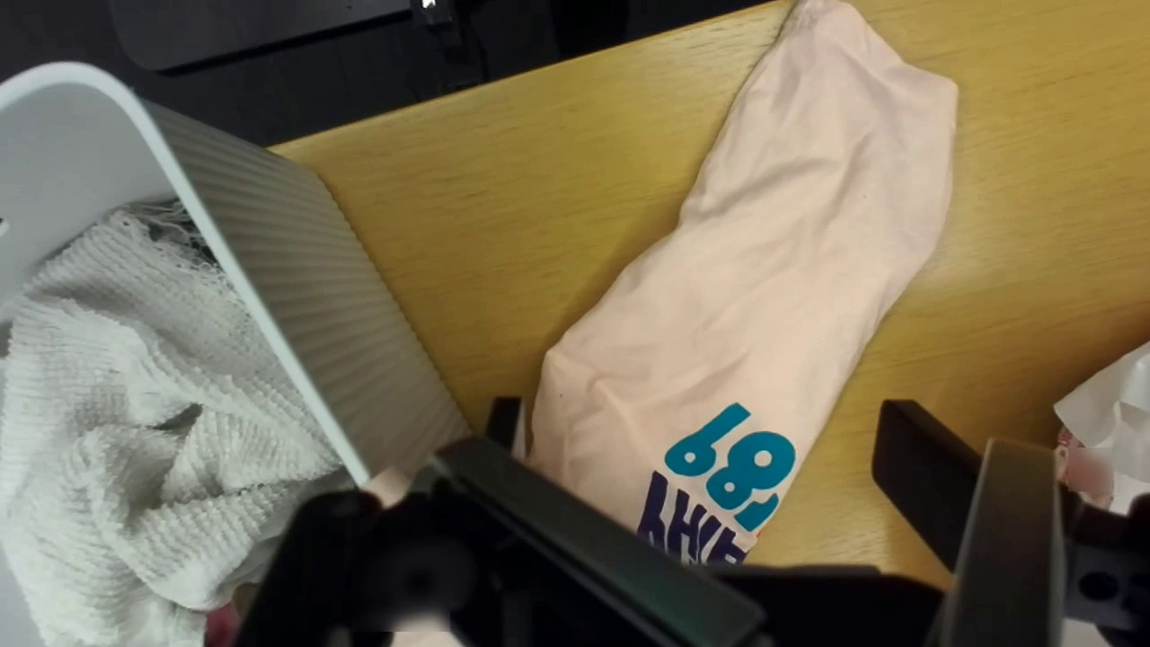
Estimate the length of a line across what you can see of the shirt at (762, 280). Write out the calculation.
Actual size ≈ 11.3 cm
Edge pixels: (675, 226), (865, 345)
Apparent size = sqrt((865 - 675)^2 + (345 - 226)^2) = 224 px
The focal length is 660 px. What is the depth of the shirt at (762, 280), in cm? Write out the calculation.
Depth = focal length * actual size / apparent size = 660 * 11.3 / 224 = 33.3 cm
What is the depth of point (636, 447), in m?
0.351
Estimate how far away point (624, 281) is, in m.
0.342
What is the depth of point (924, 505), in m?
0.141
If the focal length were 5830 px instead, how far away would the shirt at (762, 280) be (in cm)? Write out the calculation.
Depth = focal length * actual size / apparent size = 5830 * 11.3 / 224 = 294.1 cm
